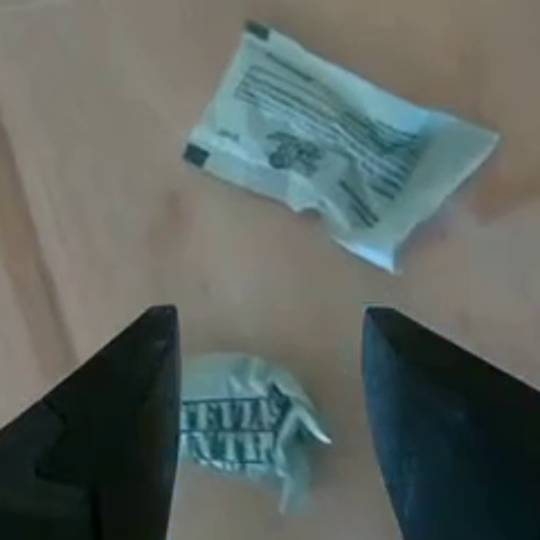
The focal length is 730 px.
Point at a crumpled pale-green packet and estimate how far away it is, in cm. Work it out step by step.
Location: (241, 430)
Edge pixels: (223, 470), (275, 363)
Size in pixels = √((275 − 223)² + (470 − 363)²) = 119 px
Real size ≈ 2.2 cm
Distance = focal length × real size ÷ size in pixels = 730 × 2.2 ÷ 119 = 13.5 cm
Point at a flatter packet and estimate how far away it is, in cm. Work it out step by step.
Location: (336, 145)
Edge pixels: (308, 209), (370, 85)
Size in pixels = √((370 − 308)² + (209 − 85)²) = 139 px
Real size ≈ 2.7 cm
Distance = focal length × real size ÷ size in pixels = 730 × 2.7 ÷ 139 = 14.2 cm
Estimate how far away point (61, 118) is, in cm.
17.5
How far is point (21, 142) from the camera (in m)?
0.179
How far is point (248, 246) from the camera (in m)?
0.149
